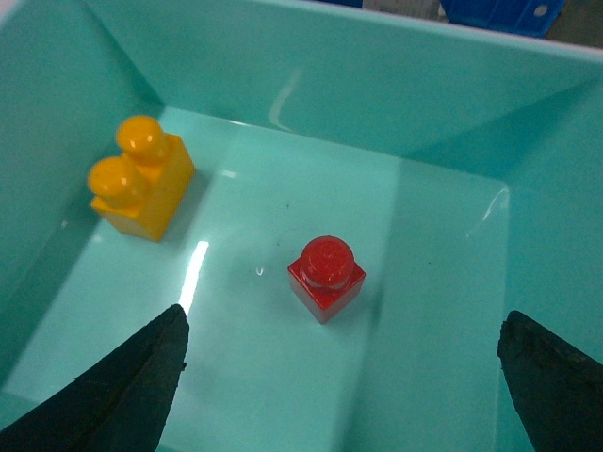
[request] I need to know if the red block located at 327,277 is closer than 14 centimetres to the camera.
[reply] no
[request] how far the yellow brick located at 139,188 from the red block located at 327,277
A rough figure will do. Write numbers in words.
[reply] twelve centimetres
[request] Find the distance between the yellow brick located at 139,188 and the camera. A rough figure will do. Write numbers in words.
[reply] twenty-one centimetres
